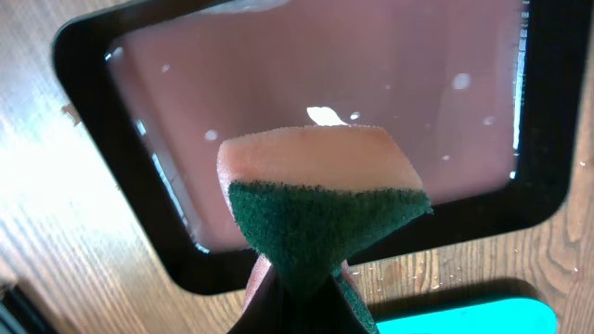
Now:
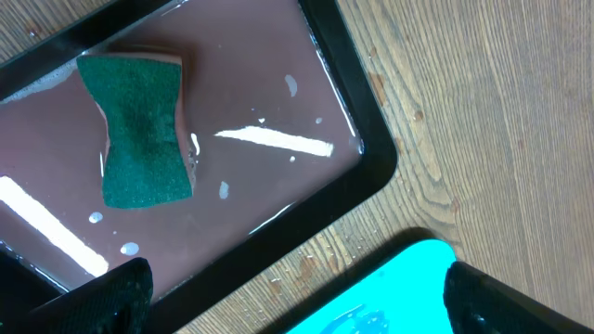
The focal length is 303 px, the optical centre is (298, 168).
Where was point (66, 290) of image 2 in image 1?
[177, 206]
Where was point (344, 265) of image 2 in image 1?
[428, 288]
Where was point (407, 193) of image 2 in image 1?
[532, 241]
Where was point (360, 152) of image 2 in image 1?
[511, 177]
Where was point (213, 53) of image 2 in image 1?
[411, 21]
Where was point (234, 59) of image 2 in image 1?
[428, 35]
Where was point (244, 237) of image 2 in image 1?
hidden
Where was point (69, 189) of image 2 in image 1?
[219, 113]
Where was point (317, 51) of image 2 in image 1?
[519, 53]
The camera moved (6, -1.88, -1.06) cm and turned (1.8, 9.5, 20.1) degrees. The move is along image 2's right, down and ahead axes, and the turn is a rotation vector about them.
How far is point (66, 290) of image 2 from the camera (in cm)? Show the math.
In image 1: (177, 206)
Lens distortion: small
Corrected for the turn = (177, 206) rotated by (-1.8, -9.5, -20.1) degrees = (139, 271)
Parallax in x = 139 - 66 = 73 px
Pixels from centre = 139 - 298 = -159 px
Depth = (focal length * move right - pixels from centre * move ahead) / parallax = (303 * 6 - (-159) * (-1.06)) / 73 = (1818 - 168.54) / 73 = 1649.46 / 73 = 22.6 cm
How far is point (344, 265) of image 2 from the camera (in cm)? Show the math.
In image 1: (428, 288)
Lens distortion: small
Corrected for the turn = (428, 288) rotated by (-1.8, -9.5, -20.1) degrees = (406, 250)
Parallax in x = 406 - 344 = 62 px
Pixels from centre = 406 - 298 = 108 px
Depth = (focal length * move right - pixels from centre * move ahead) / parallax = (303 * 6 - 108 * (-1.06)) / 62 = (1818 - (-114.48)) / 62 = 1932.48 / 62 = 31.2 cm
